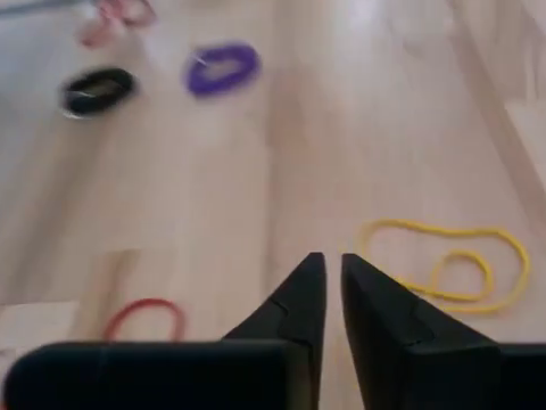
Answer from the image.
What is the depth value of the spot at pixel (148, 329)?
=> Roughly 17.1 cm from the viewpoint.
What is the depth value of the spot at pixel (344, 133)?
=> Roughly 21.7 cm from the viewpoint.
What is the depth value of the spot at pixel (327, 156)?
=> Roughly 20.9 cm from the viewpoint.
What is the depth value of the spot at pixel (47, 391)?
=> Roughly 3.7 cm from the viewpoint.
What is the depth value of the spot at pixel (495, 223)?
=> Roughly 16.6 cm from the viewpoint.
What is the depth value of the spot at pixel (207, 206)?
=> Roughly 20.5 cm from the viewpoint.
